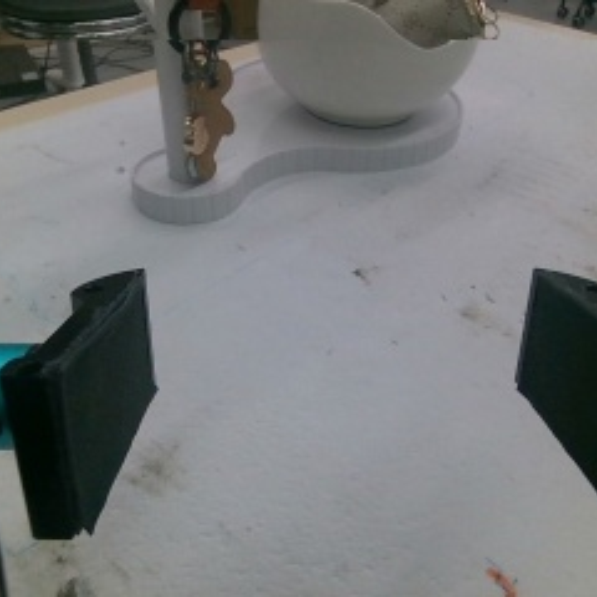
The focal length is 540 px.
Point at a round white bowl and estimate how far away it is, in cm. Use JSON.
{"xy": [364, 78], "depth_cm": 29.3}
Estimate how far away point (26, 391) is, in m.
0.07
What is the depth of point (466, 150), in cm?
34.8
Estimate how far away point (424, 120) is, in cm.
34.7
